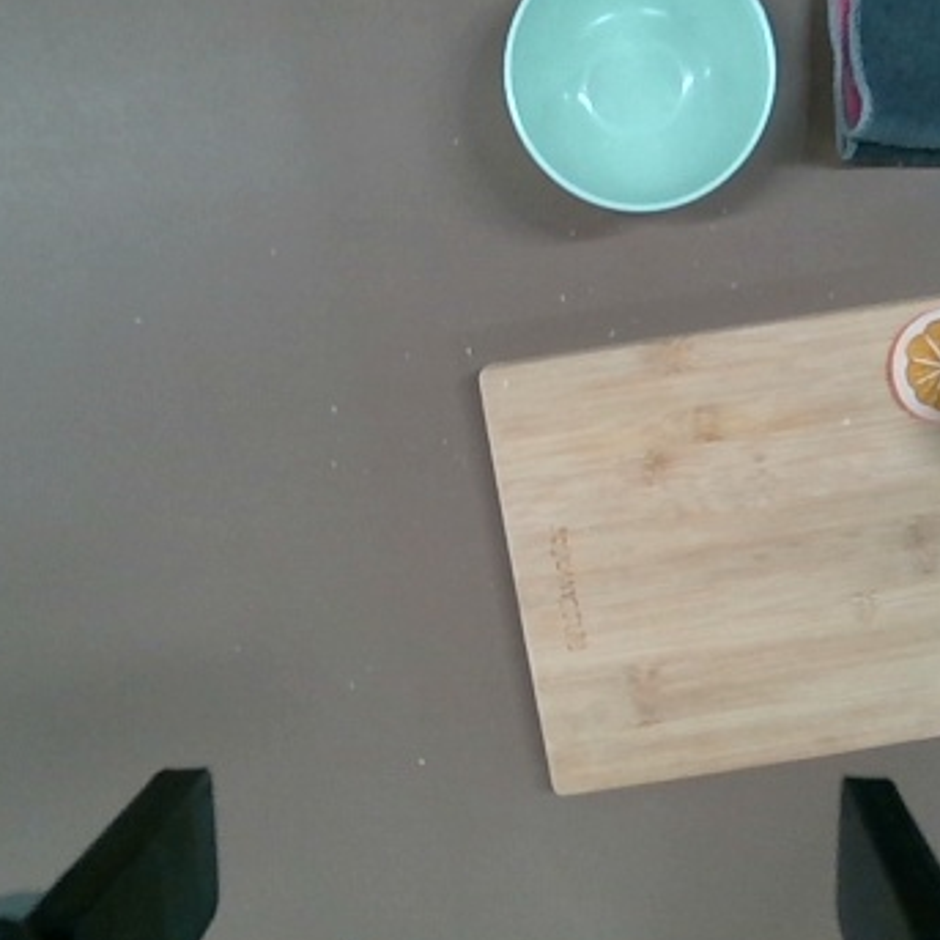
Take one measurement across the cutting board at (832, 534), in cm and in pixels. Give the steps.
Actual size ≈ 23.8 cm
Edge pixels: (798, 319), (866, 747)
Apparent size = √((866 − 798)² + (747 − 319)²) = 433 px
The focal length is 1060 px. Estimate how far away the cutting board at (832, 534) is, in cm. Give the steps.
Depth = focal length × actual size ÷ apparent size = 1060 × 23.8 ÷ 433 = 58.3 cm
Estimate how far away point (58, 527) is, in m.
0.553
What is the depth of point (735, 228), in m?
0.535
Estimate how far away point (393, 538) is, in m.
0.560
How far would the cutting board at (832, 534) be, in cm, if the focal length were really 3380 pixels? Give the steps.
Depth = focal length × actual size ÷ apparent size = 3380 × 23.8 ÷ 433 = 185.8 cm
